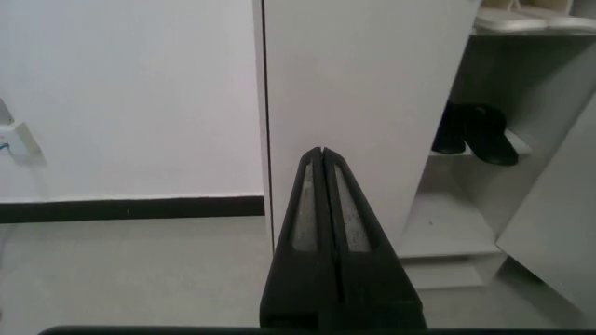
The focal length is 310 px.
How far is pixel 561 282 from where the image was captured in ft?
1.639

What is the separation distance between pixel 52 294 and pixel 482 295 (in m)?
0.907

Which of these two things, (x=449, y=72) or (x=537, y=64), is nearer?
(x=449, y=72)

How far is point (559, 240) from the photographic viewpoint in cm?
48.4

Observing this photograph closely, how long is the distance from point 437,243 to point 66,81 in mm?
762

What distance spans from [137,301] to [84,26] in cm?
52.2

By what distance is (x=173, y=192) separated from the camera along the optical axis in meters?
0.740

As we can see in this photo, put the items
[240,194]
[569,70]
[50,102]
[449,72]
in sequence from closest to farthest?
[449,72]
[569,70]
[50,102]
[240,194]

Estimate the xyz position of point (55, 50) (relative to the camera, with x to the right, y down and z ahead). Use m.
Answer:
(-0.418, -0.208, 0.533)

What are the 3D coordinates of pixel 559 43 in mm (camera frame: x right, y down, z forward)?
(395, -191, 460)

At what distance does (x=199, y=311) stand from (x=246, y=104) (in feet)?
1.391

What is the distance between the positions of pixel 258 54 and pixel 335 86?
0.092 metres

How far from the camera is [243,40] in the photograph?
0.544 m

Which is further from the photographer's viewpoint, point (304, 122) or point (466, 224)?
point (466, 224)

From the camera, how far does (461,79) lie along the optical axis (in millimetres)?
619

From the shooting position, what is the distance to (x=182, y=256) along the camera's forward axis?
704mm

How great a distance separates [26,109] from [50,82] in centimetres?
8.6

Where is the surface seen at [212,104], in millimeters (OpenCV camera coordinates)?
(-167, -131, 613)

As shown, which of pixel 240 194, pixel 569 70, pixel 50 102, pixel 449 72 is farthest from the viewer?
pixel 240 194

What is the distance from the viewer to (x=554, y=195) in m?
0.470

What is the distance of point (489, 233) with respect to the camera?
612mm

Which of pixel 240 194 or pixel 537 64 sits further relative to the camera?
pixel 240 194

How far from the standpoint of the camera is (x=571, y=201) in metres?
0.452
